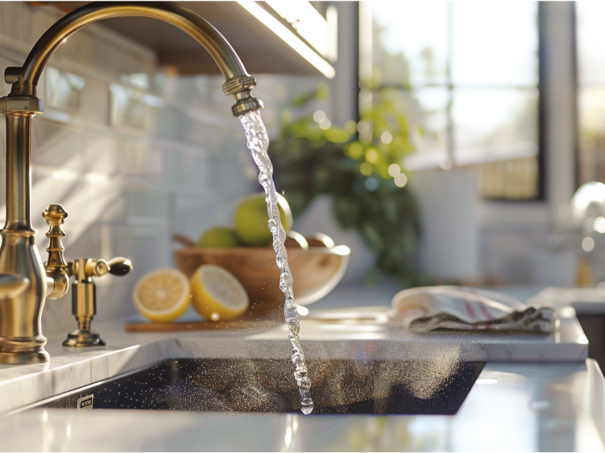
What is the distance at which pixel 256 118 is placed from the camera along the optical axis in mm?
763

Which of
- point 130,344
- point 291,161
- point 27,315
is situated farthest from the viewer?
point 291,161

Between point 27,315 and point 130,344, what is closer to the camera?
point 27,315

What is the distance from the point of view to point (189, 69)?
4.80 ft

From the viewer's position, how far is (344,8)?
2591mm

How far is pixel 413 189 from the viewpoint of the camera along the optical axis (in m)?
2.08

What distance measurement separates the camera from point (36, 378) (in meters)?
0.71

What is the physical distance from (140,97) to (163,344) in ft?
1.83

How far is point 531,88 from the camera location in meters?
2.59

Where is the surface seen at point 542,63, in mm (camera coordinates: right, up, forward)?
(877, 595, 2576)

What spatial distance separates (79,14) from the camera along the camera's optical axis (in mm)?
768

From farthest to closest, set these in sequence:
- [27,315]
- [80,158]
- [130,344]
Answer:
[80,158]
[130,344]
[27,315]

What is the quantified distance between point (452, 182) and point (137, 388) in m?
1.37

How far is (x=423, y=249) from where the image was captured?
2.07m

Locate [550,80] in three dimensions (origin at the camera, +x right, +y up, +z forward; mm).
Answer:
(902, 530, 2562)

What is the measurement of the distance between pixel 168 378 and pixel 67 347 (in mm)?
161

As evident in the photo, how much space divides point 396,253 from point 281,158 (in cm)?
42

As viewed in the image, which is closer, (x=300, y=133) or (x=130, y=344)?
(x=130, y=344)

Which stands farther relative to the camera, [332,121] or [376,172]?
[332,121]

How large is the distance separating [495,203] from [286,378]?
5.75 ft

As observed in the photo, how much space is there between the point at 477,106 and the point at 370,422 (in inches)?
88.9

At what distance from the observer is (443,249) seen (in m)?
2.06

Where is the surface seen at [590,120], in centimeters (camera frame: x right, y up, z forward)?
(104, 39, 256)
